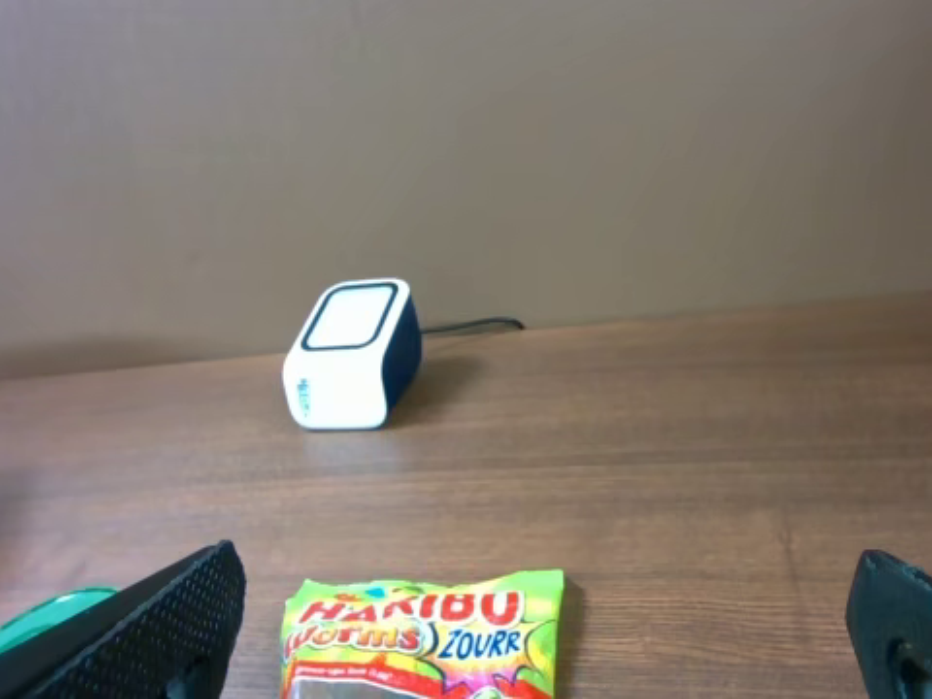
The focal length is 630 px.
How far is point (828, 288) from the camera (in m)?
0.594
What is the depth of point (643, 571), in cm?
33.7
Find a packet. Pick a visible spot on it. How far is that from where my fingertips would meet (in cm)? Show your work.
Where the fingertips would meet: at (544, 578), depth ≈ 9.5 cm
Packet: at (385, 637), depth ≈ 27.7 cm
Ahead = object depth - fingertip depth = 27.7 - 9.5 = 18.2 cm
Right of the fingertips ≈ -7.1 cm
Down from the fingertips ≈ 9.4 cm
Total distance = sqrt(ahead^2 + right^2 + down^2) = sqrt(18.2^2 + (-7.1)^2 + 9.4^2) = 21.7 cm
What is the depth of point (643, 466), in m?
0.416
